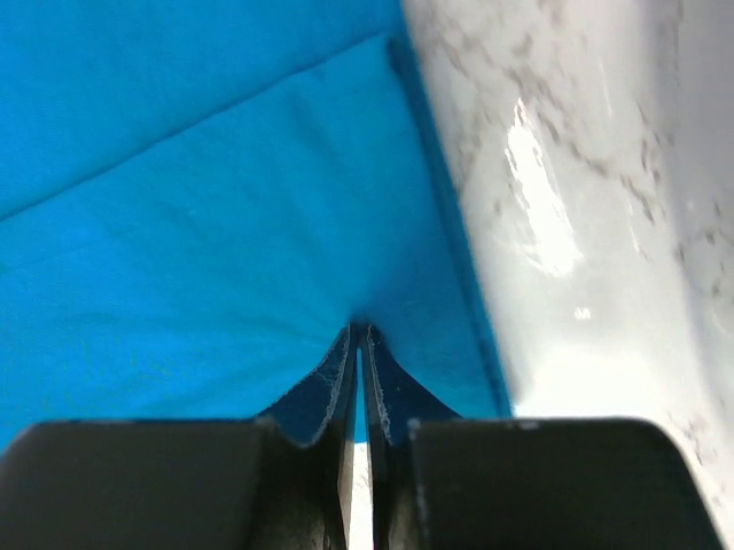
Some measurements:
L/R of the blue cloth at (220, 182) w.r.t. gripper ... Left.
